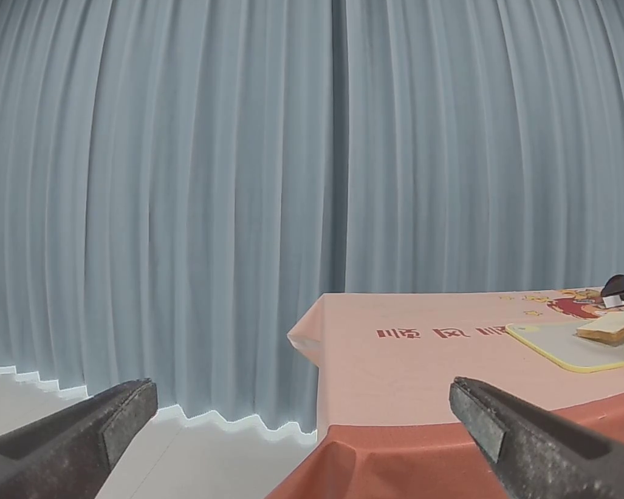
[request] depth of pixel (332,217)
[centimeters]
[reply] 129.3 centimeters
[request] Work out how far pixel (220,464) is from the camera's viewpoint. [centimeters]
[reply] 110.7 centimeters
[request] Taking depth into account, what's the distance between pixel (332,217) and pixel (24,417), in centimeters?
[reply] 173.4 centimeters
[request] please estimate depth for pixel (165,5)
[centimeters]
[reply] 123.9 centimeters
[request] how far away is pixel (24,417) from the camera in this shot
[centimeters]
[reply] 105.5 centimeters
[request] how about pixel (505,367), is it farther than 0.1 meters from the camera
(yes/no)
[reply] yes
